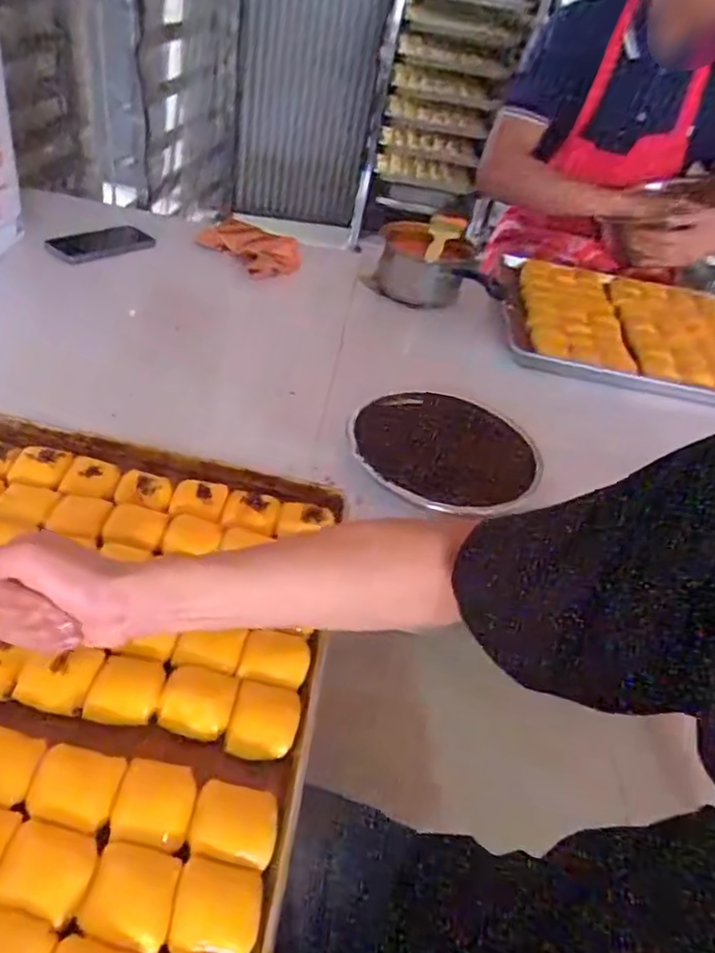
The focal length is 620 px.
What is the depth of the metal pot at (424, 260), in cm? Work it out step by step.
Opposite edges: (376, 263), (477, 263)
Physical span: about 16.9 cm
Apparent span = 477 - 376 = 101 px
Distance = focal length * physical span / apparent span = 620 * 16.9 / 101 = 103.7 cm
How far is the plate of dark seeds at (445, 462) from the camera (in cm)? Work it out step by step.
Opposite edges: (350, 421), (536, 484)
Physical span: about 21.8 cm
Apparent span = sqrt((536 - 350)^2 + (484 - 421)^2) = 196 px
Distance = focal length * physical span / apparent span = 620 * 21.8 / 196 = 69.0 cm
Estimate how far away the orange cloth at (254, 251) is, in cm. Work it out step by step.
Opposite edges: (199, 232), (299, 266)
Physical span: about 18.2 cm
Apparent span = sqrt((299 - 199)^2 + (266 - 232)^2) = 106 px
Distance = focal length * physical span / apparent span = 620 * 18.2 / 106 = 106.5 cm
